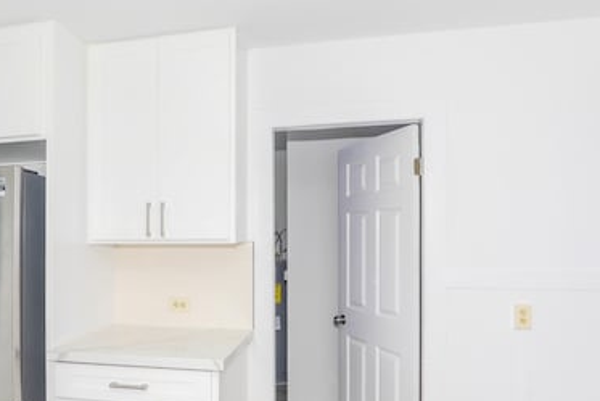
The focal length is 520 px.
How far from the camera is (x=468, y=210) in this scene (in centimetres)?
260

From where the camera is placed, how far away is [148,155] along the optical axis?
7.97ft

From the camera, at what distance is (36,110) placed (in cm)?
215

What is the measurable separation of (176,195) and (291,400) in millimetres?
1971

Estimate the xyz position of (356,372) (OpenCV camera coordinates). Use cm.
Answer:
(32, 104, 320)

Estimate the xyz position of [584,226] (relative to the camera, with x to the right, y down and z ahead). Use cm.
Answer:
(123, 12, 255)

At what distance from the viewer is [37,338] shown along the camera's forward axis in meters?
2.15

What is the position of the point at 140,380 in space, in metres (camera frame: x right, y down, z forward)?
(-0.67, 0.76, 2.10)

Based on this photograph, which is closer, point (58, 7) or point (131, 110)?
point (58, 7)

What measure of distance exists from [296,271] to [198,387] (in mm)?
1718

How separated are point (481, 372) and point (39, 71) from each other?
7.93ft

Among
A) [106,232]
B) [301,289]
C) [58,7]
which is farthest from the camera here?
[301,289]

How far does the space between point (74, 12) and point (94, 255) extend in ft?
3.79

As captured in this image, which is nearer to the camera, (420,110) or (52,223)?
(52,223)

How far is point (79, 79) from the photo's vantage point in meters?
2.41

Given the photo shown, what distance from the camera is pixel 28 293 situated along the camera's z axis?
207 centimetres

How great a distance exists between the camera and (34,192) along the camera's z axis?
2.14 meters

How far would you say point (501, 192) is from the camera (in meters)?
2.58

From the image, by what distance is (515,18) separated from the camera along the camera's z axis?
2532 millimetres

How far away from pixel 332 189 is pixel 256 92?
1.21 metres

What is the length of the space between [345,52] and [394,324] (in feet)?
4.64

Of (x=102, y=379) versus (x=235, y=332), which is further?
(x=235, y=332)

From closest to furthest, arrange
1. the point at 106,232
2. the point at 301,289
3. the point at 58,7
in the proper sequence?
the point at 58,7
the point at 106,232
the point at 301,289
